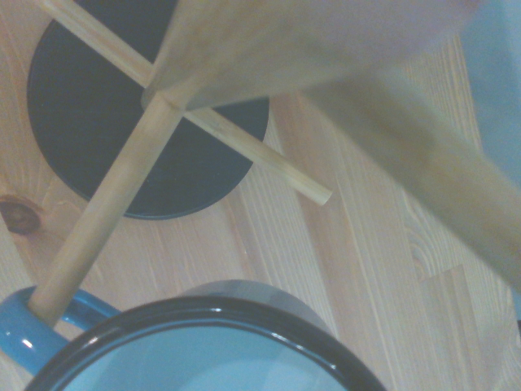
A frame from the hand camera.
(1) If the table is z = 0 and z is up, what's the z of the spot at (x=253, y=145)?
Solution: Around 0.138 m.
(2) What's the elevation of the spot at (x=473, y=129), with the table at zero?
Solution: Around 0.000 m.
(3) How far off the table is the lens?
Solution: Around 0.357 m.
